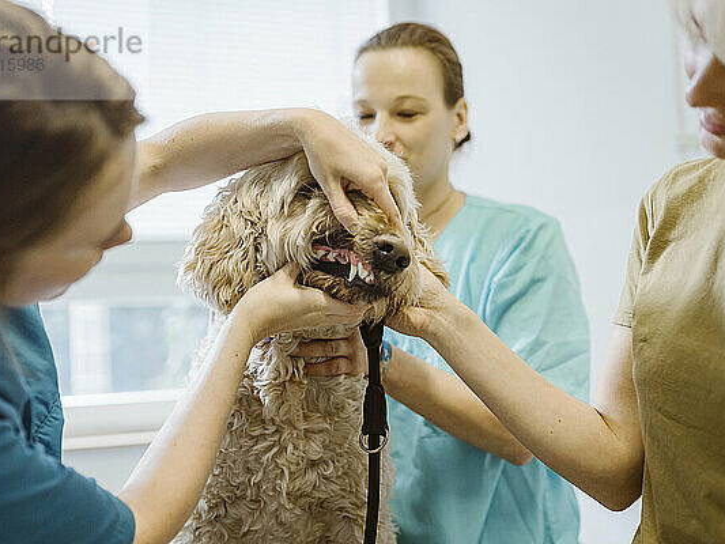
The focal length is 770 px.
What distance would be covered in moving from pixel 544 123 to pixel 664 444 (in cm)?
134

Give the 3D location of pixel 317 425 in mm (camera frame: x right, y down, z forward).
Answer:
(-63, 215, 1080)

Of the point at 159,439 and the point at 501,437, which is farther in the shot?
the point at 501,437

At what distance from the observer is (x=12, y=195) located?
25.4 inches

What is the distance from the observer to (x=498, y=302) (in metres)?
1.39

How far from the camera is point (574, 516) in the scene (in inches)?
57.1

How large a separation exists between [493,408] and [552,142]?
49.1 inches

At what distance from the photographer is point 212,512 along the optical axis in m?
1.07

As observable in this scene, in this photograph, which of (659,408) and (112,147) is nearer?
(112,147)

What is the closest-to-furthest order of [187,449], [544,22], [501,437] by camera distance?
[187,449]
[501,437]
[544,22]

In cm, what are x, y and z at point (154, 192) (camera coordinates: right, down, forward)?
(-29, -11, 107)

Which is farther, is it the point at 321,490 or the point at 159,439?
the point at 321,490

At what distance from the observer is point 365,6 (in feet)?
8.02

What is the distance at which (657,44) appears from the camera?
6.00ft

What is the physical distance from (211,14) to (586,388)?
1.56 meters

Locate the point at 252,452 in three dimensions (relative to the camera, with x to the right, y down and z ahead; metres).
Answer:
(-0.15, 0.25, 1.06)

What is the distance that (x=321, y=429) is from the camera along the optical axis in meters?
1.08

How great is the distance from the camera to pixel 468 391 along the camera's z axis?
1.27 meters

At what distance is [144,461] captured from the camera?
81 centimetres

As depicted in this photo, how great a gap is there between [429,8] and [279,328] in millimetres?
1770

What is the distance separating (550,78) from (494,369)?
1302 mm

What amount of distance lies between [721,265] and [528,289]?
47cm

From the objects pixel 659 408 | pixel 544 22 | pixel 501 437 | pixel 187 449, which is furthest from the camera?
pixel 544 22
